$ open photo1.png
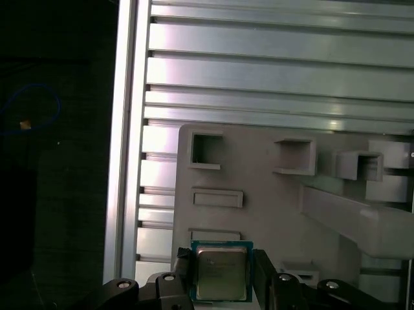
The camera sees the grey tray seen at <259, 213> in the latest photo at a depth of twenty-nine centimetres.
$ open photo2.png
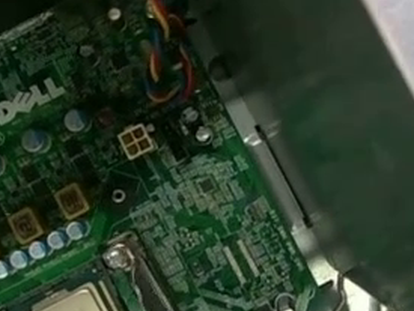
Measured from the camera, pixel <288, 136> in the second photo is eighteen centimetres away.
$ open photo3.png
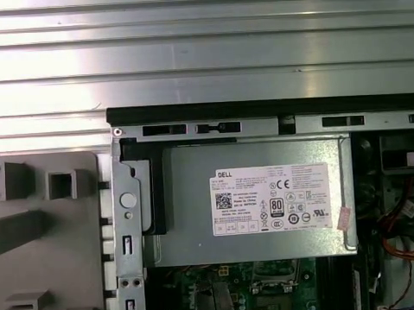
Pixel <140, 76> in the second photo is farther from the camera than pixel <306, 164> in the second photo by four centimetres.
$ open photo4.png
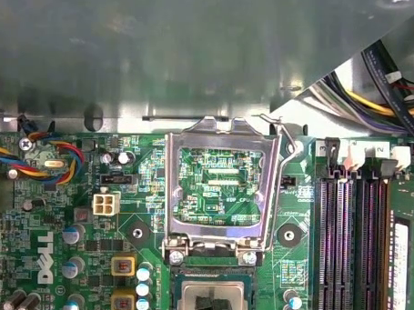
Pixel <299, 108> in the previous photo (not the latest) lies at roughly twenty-one centimetres from the camera.
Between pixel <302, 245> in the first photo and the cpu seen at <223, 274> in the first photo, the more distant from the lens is pixel <302, 245> in the first photo.
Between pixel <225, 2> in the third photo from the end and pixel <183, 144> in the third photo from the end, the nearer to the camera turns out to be pixel <225, 2> in the third photo from the end.
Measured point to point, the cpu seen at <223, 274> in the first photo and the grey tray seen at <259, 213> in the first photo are fifteen centimetres apart.
